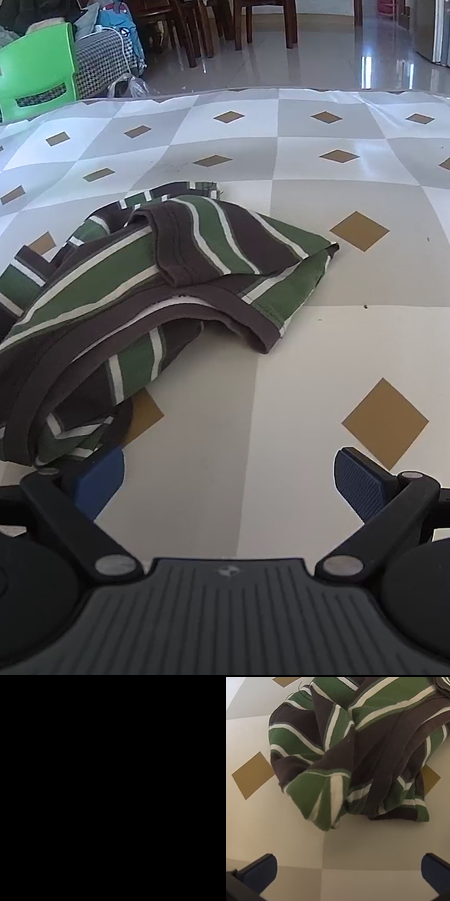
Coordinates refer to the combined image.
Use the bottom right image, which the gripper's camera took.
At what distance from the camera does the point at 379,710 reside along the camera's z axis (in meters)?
0.155

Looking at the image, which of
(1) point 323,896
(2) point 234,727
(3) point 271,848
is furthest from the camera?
(2) point 234,727

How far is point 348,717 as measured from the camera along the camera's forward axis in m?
0.149

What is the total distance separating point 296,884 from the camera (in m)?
0.171

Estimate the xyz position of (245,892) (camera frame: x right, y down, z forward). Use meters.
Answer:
(-0.036, 0.038, 0.073)

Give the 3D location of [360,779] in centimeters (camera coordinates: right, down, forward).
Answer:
(1.5, -0.6, 14.7)

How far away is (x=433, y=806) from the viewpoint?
7.70 inches

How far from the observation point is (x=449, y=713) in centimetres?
18.8

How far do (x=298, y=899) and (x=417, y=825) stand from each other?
0.397ft

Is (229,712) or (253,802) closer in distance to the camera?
(253,802)

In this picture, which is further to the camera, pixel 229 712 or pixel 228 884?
pixel 229 712

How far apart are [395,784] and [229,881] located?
0.424 feet

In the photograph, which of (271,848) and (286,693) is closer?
(271,848)

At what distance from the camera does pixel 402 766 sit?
16.2cm

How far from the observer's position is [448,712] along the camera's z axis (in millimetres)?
188

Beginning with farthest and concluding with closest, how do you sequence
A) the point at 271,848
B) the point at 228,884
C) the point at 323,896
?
the point at 271,848, the point at 323,896, the point at 228,884

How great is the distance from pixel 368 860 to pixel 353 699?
0.140 metres

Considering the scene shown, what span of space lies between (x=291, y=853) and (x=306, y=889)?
0.113 feet

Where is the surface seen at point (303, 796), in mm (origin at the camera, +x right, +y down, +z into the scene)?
(-18, 3, 112)

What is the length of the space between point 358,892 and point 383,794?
81 mm

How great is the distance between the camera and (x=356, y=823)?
0.636 feet

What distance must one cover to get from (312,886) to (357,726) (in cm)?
12.8

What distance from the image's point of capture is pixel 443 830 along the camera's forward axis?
0.601 ft
